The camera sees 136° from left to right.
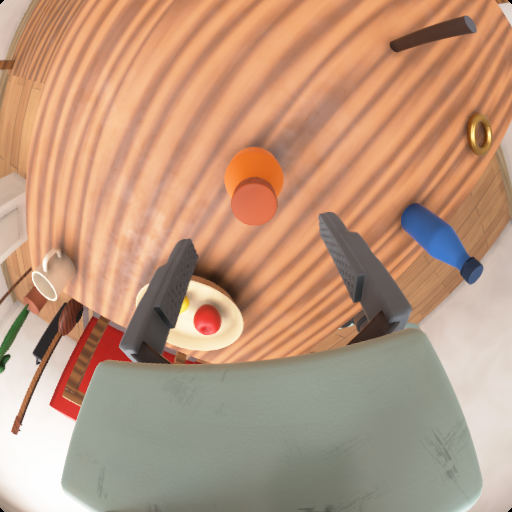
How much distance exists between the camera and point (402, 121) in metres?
0.226

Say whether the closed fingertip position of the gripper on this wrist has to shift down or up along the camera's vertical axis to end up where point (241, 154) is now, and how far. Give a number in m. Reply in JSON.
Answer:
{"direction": "up", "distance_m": 0.095}

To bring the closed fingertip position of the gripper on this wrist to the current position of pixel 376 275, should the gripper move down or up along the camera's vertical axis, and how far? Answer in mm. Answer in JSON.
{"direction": "down", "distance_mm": 20}

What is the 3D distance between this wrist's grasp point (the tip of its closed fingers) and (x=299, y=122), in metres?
0.202

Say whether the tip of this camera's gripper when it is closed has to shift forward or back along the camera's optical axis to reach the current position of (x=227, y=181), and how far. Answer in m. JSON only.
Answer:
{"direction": "forward", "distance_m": 0.079}

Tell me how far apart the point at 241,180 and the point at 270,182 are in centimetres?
2.6

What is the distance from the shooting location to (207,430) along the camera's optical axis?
0.029 m

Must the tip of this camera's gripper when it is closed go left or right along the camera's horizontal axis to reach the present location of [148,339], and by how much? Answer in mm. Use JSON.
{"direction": "left", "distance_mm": 43}

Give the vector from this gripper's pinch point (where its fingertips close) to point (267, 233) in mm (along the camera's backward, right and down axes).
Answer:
(-200, 18, -22)

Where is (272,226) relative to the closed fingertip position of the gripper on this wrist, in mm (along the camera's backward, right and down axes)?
(-194, 26, -33)

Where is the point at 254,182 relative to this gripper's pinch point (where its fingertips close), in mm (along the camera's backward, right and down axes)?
(-20, -1, -42)

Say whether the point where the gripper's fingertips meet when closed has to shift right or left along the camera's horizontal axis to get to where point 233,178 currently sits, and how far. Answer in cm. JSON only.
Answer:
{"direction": "left", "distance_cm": 2.1}

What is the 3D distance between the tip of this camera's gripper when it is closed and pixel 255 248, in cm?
21.5

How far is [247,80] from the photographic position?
20.9 centimetres

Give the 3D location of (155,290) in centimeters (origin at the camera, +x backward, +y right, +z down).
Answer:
(-9.3, -4.7, 1.6)

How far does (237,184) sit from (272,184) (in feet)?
0.104

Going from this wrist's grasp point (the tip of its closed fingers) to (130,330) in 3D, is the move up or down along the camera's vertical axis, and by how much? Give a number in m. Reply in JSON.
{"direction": "down", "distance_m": 0.043}

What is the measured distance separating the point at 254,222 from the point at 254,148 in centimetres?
12.2

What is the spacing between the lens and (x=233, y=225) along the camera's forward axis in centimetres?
32.6

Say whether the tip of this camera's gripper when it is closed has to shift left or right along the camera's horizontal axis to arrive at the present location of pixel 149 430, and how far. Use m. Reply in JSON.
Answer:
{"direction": "left", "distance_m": 0.021}
